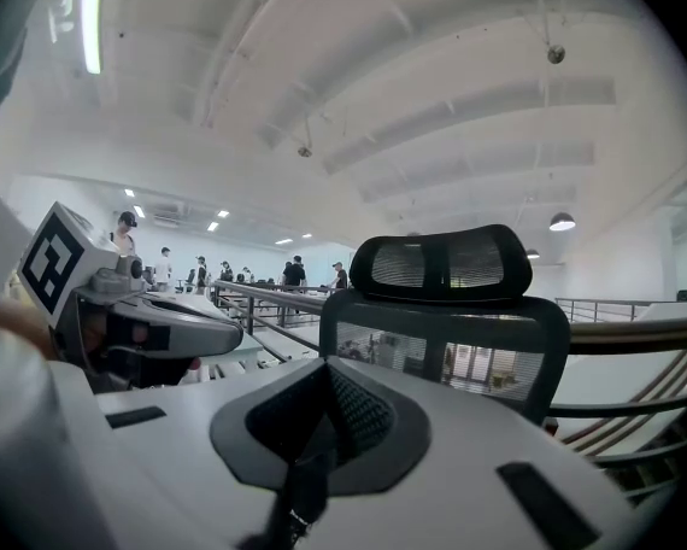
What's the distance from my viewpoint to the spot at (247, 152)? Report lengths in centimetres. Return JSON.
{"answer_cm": 247.4}
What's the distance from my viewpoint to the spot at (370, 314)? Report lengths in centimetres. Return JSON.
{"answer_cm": 41.3}
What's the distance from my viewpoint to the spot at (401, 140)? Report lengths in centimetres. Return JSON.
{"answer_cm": 268.4}
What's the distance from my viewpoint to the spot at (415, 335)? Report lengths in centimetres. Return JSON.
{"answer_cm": 35.9}
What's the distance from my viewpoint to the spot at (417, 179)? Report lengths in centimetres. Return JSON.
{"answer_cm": 355.1}
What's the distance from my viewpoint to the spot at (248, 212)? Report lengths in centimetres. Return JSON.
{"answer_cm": 276.0}
